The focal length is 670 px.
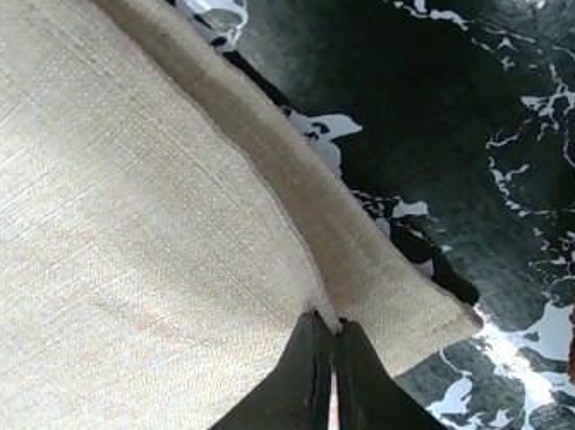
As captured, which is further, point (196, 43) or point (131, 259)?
point (131, 259)

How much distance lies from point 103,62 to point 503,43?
74 millimetres

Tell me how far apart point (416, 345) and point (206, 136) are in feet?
0.245

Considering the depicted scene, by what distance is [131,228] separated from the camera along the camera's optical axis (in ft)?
0.489

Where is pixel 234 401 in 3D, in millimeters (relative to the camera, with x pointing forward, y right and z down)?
(177, -14, 50)

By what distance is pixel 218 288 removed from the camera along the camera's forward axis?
6.09 inches

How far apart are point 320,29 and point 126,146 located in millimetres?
45

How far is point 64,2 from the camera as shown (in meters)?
0.124

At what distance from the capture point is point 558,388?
179 mm

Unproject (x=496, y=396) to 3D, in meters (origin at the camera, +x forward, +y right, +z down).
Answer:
(0.183, 0.059, 0.051)

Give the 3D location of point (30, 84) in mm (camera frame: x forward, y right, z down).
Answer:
(133, -49, -25)

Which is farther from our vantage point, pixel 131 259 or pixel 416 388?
pixel 416 388

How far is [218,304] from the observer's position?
0.516ft

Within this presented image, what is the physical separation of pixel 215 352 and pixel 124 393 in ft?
0.107

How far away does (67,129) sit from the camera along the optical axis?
138mm

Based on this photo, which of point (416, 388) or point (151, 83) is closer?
point (151, 83)

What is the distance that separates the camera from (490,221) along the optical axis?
147 mm

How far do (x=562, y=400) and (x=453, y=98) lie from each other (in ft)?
0.333

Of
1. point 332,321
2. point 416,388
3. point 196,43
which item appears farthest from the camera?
point 416,388

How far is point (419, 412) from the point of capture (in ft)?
0.296

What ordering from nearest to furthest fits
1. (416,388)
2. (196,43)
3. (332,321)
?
(196,43) < (332,321) < (416,388)

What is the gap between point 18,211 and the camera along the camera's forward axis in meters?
0.151

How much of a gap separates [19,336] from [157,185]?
0.206 feet
